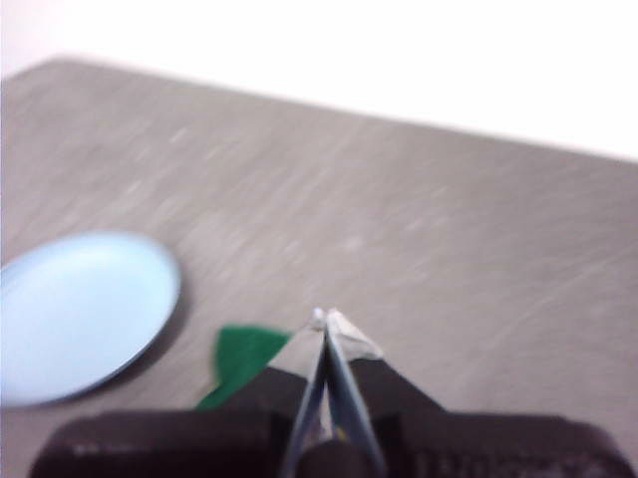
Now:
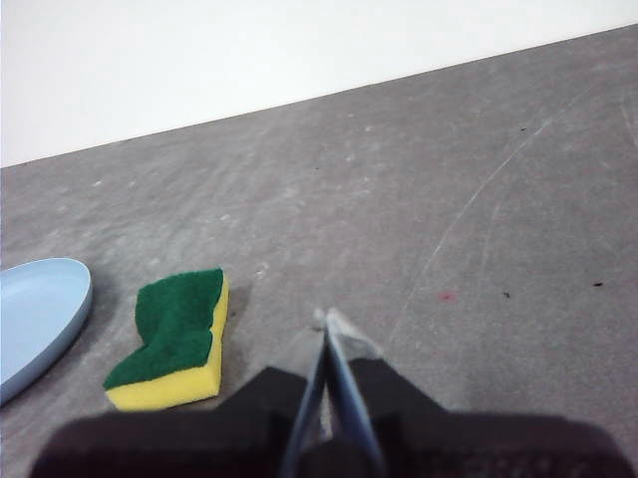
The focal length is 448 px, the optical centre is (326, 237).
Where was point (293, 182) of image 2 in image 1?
[361, 232]
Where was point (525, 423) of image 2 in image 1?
on the gripper
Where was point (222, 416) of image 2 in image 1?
on the gripper
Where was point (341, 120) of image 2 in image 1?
[418, 168]
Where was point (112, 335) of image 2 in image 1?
[182, 348]
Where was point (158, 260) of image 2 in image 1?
[229, 273]
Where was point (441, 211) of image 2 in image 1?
[483, 336]
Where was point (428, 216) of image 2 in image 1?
[471, 336]
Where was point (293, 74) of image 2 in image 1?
[387, 91]
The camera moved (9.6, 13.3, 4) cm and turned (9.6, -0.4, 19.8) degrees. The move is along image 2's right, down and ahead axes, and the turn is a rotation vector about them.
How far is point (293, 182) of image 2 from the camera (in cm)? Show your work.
In image 1: (361, 232)
Lens distortion: small
With the camera's turn undone = (361, 232) rotated by (-9.6, 0.4, -19.8) degrees = (374, 294)
Shift in y = 294 - 182 = 112 px
Pixels from centre = 294 - 237 = 57 px
Depth = (focal length × move down - pixels from centre × move ahead) / shift = (448 × 13.3 - 57 × 4) / 112 = (5958.4 - 228) / 112 = 5730.4 / 112 = 51.2 cm
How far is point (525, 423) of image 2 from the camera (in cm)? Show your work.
In image 1: it moves with the camera, so can't triangulate
Estimated depth ≈ 5.7 cm
